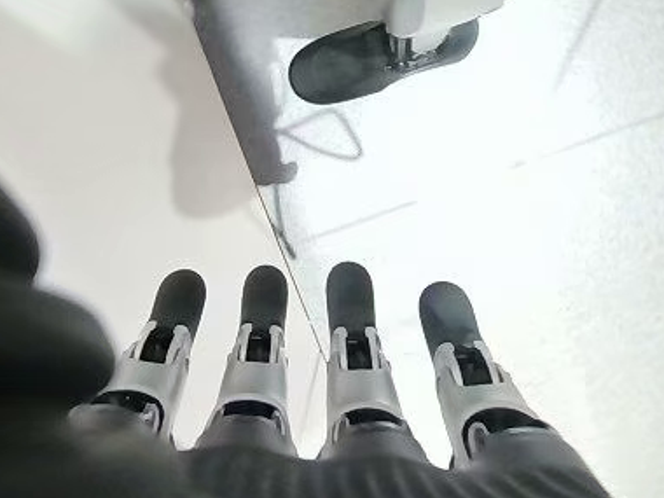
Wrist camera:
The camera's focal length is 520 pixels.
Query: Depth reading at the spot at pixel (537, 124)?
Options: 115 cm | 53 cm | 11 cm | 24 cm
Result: 53 cm
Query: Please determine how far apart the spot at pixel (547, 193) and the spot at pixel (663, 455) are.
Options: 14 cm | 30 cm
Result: 30 cm
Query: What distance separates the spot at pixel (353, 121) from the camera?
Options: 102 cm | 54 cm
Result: 54 cm
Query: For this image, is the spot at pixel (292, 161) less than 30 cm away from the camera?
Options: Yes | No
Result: No
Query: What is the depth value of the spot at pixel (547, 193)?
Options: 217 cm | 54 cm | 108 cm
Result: 54 cm
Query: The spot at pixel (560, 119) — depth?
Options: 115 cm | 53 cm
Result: 53 cm
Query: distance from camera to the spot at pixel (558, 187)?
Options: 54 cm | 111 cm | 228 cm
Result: 54 cm
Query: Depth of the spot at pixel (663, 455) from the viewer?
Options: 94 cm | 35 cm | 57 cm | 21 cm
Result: 57 cm
